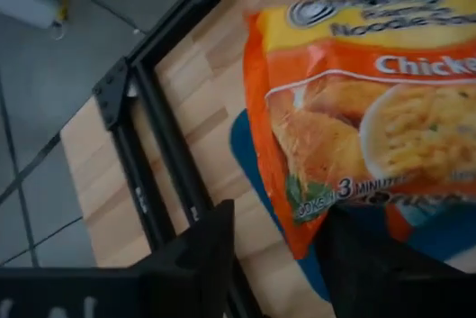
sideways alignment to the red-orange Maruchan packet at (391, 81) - right 0.03 metres
